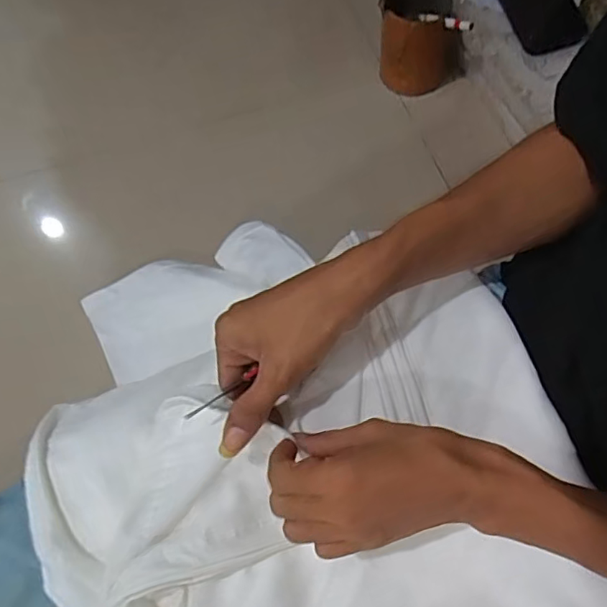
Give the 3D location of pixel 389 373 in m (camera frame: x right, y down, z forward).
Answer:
(0.065, 0.053, 0.392)

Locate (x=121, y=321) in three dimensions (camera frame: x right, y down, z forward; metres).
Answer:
(-0.182, 0.026, 0.610)

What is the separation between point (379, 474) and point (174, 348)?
339mm

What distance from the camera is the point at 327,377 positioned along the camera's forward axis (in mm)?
394

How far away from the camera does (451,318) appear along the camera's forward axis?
1.340 feet

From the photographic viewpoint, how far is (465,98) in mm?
741

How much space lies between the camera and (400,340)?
40.2 cm

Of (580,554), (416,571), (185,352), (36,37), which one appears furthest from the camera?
(36,37)

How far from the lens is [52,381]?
0.704 m

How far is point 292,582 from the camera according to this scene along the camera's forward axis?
373mm

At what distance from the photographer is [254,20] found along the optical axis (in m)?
0.875

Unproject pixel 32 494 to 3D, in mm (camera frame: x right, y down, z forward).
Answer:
(-185, 137, 397)

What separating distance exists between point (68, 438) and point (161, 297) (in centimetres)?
20.6

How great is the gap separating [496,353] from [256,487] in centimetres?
19.8

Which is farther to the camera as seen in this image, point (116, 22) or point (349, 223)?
point (116, 22)

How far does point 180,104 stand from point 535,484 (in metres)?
0.662

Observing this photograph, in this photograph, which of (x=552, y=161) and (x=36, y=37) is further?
(x=36, y=37)

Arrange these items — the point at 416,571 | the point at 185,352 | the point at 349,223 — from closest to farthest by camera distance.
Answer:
the point at 416,571, the point at 185,352, the point at 349,223

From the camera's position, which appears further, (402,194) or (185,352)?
(402,194)

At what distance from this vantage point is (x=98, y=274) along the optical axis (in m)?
0.704

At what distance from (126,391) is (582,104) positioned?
587 mm

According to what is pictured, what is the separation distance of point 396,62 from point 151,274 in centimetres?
39.7

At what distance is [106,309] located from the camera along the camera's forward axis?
24.38 inches
